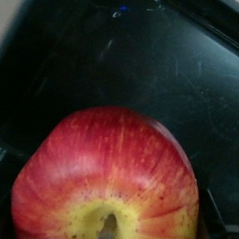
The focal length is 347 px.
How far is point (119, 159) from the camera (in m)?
0.12
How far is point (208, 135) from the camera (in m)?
0.27
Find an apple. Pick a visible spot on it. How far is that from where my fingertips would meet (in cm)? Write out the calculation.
Where the fingertips would meet: pixel (109, 213), depth ~ 16.4 cm
Apple: pixel (105, 199), depth ~ 11.8 cm
Forward = object depth - fingertip depth = 11.8 - 16.4 = -4.6 cm
Right of the fingertips ~ 0.2 cm
Down from the fingertips ~ -2.3 cm
Distance = sqrt(forward**2 + right**2 + down**2) = sqrt((-4.6)**2 + 0.2**2 + (-2.3)**2) = 5.1 cm
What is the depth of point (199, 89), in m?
0.26
